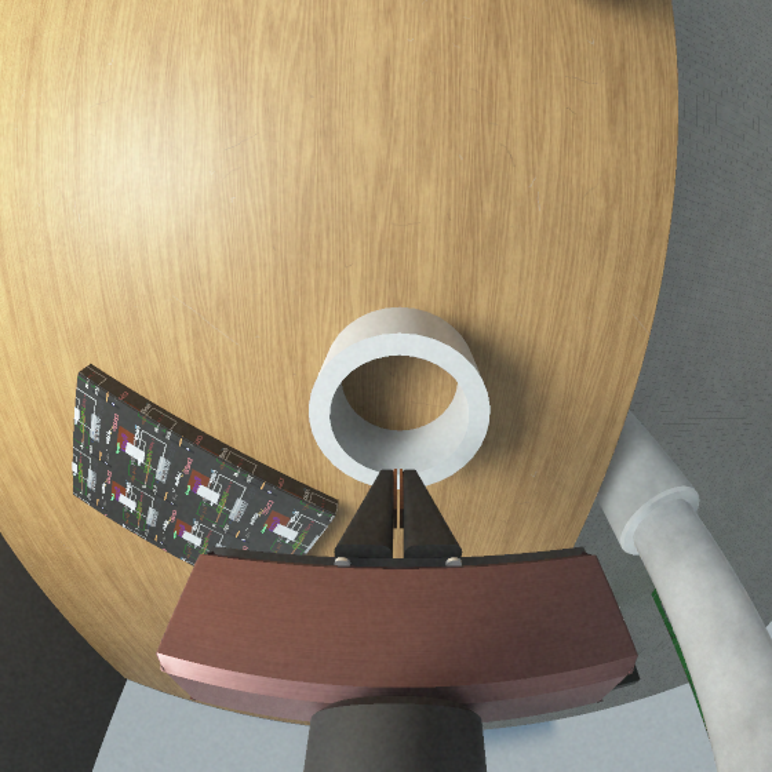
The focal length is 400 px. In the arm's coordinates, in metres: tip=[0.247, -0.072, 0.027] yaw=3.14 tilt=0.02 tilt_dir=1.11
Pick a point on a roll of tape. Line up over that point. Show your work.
Roll of tape: pixel (399, 447)
Spot straight below the gripper: (399, 377)
Error right in the image ~ 0.000 m
Error up in the image ~ -0.040 m
Image right, in the arm's axes = (cos(yaw), sin(yaw)) = (cos(3.14), sin(3.14)) = (-1.000, 0.002)
Image up, in the arm's axes = (-sin(yaw), cos(yaw)) = (-0.002, -1.000)
Move = error right * image right + error up * image up = 0.000 * (-1.000, 0.002) + (-0.040) * (-0.002, -1.000) = (0.000, 0.040) m
New position = tip + move = (0.247, -0.072) + (0.000, 0.040) = (0.247, -0.032) m
Distance to move = sqrt(0.000**2 + 0.040**2) = 0.040 m
Lined up already (within 0.02 m)? 0.040 >= 0.02, so no
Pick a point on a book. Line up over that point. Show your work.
Book: pixel (184, 480)
Spot straight below the gripper: (399, 377)
Error right in the image ~ -0.171 m
Error up in the image ~ -0.081 m
Image right, in the arm's axes = (cos(yaw), sin(yaw)) = (cos(3.14), sin(3.14)) = (-1.000, 0.002)
Image up, in the arm's axes = (-sin(yaw), cos(yaw)) = (-0.002, -1.000)
Move = error right * image right + error up * image up = -0.171 * (-1.000, 0.002) + (-0.081) * (-0.002, -1.000) = (0.171, 0.081) m
New position = tip + move = (0.247, -0.072) + (0.171, 0.081) = (0.418, 0.009) m
Distance to move = sqrt(0.171**2 + 0.081**2) = 0.189 m
Lined up already (within 0.02 m)? 0.189 >= 0.02, so no
